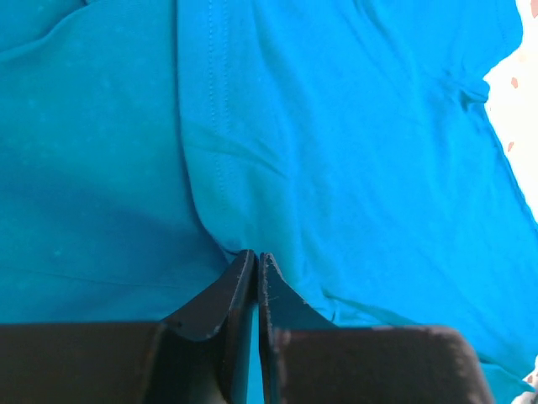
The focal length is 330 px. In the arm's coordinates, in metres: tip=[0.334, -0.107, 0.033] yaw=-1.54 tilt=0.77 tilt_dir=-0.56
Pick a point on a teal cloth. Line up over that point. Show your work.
Teal cloth: pixel (334, 147)
Where the gripper would land: (237, 243)
Gap right in the image ~ 0.058 m
Gap up in the image ~ 0.047 m
Image right, in the arm's axes = (cos(yaw), sin(yaw)) = (cos(-1.54), sin(-1.54)) = (0.031, -1.000)
Image up, in the arm's axes = (-sin(yaw), cos(yaw)) = (1.000, 0.031)
Move = gap right * image right + gap up * image up = 0.058 * (0.031, -1.000) + 0.047 * (1.000, 0.031) = (0.049, -0.057) m
Target = tip + move = (0.334, -0.107) + (0.049, -0.057) = (0.383, -0.164) m
Length of the move = sqrt(0.049**2 + (-0.057)**2) = 0.075 m
Lined up before moving (within 0.02 m)? 0.075 >= 0.02, so no
